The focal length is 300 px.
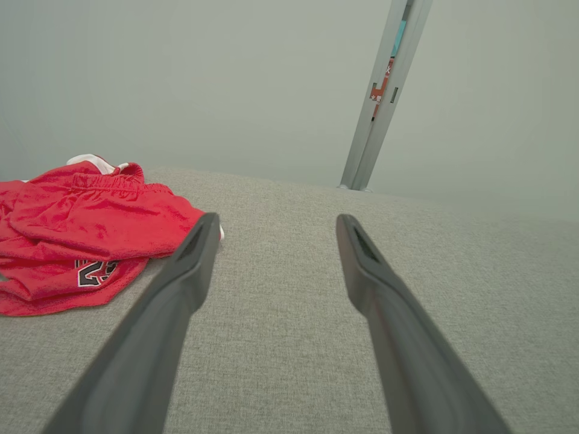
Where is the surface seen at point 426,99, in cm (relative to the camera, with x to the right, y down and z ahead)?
(31.5, -27.2, 68.8)

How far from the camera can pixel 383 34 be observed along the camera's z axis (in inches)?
24.14

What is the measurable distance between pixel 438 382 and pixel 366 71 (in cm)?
70.6

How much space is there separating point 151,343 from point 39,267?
233 mm

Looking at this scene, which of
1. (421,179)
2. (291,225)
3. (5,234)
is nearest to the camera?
(5,234)

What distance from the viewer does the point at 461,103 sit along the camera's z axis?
0.696 meters

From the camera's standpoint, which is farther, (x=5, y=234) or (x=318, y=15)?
(x=318, y=15)

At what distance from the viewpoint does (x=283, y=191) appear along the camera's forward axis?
42.0cm

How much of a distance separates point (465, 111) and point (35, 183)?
2.732 feet

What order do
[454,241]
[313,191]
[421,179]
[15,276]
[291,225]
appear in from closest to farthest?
[15,276]
[291,225]
[454,241]
[313,191]
[421,179]

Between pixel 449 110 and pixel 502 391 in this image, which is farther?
pixel 449 110

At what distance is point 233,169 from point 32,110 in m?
0.511

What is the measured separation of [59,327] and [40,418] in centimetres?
6.0

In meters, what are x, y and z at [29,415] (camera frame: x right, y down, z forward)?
(-0.146, 0.113, 0.151)

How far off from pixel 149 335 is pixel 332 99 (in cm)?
69.6

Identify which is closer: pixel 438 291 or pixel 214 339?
pixel 214 339

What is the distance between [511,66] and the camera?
0.657 meters

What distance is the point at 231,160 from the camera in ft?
2.433

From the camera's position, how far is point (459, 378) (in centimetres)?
5.7

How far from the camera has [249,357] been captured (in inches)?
8.06

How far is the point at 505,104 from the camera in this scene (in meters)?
0.701

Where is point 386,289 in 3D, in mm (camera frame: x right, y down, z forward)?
(24, 18, 76)

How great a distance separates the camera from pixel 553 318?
29.2 cm
